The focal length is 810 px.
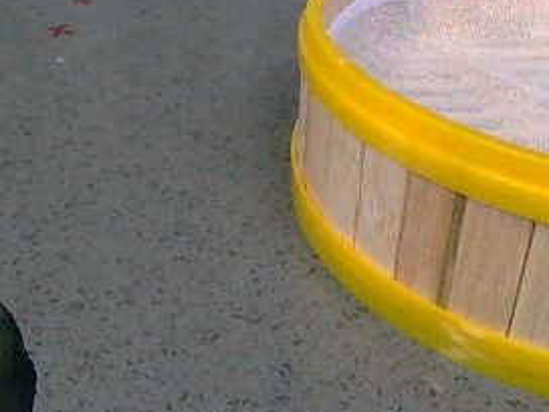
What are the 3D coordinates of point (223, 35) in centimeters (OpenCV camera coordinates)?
(-2.7, -8.9, 42.0)

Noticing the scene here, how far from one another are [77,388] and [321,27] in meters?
0.130

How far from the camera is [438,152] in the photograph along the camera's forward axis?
19.8 centimetres

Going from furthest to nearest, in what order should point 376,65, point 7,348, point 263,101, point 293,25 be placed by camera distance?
point 293,25
point 263,101
point 376,65
point 7,348

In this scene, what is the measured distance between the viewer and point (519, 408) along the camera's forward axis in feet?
0.690

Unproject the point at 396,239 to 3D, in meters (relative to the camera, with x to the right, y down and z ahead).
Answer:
(0.034, 0.009, 0.222)

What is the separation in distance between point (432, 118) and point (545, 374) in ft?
0.239

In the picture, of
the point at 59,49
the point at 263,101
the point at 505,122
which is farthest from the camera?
the point at 59,49

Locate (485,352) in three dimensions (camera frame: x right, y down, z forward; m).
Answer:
(0.056, 0.039, 0.215)

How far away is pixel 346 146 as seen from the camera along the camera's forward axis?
0.746ft

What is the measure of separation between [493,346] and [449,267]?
24mm

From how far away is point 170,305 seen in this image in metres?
0.240

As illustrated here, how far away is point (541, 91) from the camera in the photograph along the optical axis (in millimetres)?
306

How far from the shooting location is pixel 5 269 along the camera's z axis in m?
0.252

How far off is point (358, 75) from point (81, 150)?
0.136 meters

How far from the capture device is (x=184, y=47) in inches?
15.96

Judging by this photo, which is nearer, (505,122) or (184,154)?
(505,122)

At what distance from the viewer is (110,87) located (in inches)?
14.33

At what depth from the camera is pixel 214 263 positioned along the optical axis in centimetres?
25.8

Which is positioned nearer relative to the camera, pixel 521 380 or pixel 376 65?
pixel 521 380

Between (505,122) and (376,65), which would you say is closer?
(505,122)

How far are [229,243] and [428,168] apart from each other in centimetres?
8.7

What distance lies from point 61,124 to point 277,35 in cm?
13.8
